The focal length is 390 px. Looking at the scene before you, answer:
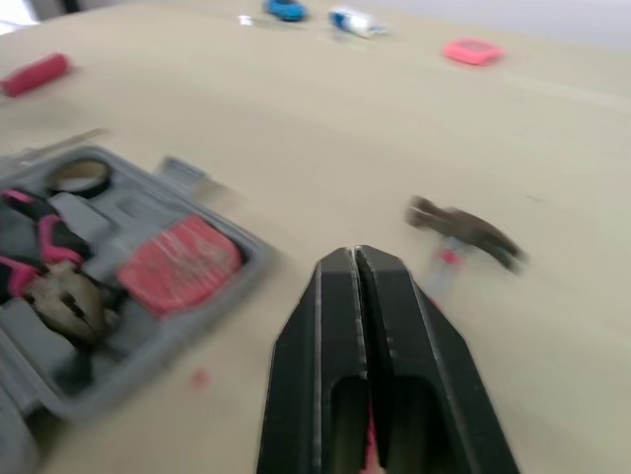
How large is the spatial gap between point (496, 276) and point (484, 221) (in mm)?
41

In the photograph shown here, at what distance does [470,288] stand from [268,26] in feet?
1.867

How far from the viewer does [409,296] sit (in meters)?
0.070

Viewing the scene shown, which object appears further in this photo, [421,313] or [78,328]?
[78,328]

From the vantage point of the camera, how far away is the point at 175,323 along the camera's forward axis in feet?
0.638

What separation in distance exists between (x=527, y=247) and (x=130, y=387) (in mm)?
230

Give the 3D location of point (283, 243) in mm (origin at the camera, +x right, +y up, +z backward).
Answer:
(-20, -3, -244)

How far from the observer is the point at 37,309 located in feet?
0.635

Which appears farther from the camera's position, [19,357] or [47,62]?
[47,62]

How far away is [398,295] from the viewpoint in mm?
69

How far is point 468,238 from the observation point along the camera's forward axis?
23.9cm

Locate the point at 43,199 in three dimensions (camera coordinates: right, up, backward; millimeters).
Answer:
(-186, 26, -264)

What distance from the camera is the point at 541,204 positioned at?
10.50 inches

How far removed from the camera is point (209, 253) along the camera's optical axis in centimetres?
22.2

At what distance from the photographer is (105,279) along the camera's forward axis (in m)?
0.218

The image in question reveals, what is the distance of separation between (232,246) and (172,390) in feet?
0.274

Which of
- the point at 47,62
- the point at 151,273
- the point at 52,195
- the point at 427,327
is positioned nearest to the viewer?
the point at 427,327

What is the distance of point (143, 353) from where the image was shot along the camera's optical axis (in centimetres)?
18.1

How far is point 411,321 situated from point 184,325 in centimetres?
15.5

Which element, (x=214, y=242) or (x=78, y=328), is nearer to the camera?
(x=78, y=328)

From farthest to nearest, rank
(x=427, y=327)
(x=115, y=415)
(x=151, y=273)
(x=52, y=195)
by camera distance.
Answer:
(x=52, y=195) > (x=151, y=273) > (x=115, y=415) > (x=427, y=327)

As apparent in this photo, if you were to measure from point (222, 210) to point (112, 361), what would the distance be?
12.3 centimetres

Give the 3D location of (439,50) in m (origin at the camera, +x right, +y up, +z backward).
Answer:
(0.167, 0.251, -0.517)
